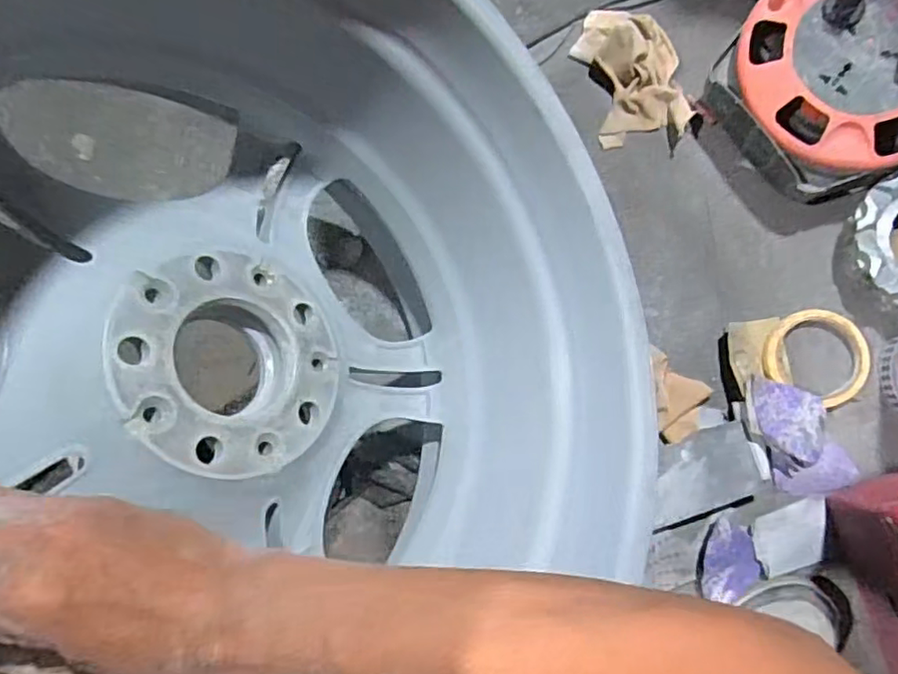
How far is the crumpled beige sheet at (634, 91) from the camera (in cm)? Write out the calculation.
Opposite edges: (621, 10), (672, 155)
Real size ≈ 15.4 cm
Size in pixels = √((672 - 621)² + (155 - 10)²) = 154 px
Focal length ≈ 630 px
Depth = focal length × real size / size in pixels = 630 × 15.4 / 154 = 63.0 cm
